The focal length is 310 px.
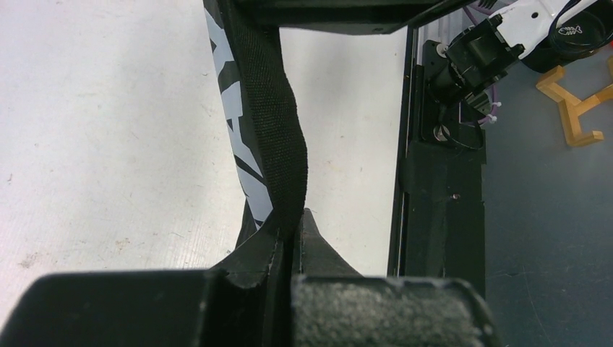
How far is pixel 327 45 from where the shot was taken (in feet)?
1.692

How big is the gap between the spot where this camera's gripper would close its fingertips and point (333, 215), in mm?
303

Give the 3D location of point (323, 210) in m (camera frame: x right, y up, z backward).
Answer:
(0.027, -0.046, -0.445)

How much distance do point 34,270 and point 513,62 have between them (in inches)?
25.29

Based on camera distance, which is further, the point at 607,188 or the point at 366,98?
the point at 607,188

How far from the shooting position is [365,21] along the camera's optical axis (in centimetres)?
11.5

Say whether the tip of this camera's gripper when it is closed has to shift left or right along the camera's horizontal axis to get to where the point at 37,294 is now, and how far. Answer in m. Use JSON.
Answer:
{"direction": "left", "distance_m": 0.023}

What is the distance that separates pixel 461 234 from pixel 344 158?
0.713ft

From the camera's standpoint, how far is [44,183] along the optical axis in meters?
0.376

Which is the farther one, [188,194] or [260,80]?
[188,194]

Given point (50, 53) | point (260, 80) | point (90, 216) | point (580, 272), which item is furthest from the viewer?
point (580, 272)

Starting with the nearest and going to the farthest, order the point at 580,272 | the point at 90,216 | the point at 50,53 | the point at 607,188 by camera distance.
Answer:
the point at 90,216 < the point at 50,53 < the point at 580,272 < the point at 607,188

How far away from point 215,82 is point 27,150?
24.7 cm

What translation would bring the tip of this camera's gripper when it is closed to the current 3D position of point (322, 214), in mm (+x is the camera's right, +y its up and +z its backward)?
(30, -35, -294)

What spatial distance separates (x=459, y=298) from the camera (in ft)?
0.106

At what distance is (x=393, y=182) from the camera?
1.577 ft

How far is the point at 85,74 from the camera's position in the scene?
41.9 cm

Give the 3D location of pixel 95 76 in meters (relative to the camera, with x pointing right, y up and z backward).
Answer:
(-0.285, 0.137, -0.421)

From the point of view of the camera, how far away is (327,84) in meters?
0.497

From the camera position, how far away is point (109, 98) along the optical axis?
41.8cm

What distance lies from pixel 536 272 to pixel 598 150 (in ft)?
0.978

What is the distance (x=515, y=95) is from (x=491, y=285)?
0.354 m

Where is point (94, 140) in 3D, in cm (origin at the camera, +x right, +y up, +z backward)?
(-27.2, 4.8, -40.1)

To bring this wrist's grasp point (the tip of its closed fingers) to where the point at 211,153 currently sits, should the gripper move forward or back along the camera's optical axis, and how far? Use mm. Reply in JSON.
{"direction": "forward", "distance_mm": 281}

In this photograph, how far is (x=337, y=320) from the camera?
0.031 m

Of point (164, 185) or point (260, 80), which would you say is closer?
point (260, 80)

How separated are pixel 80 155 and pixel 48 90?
100 millimetres
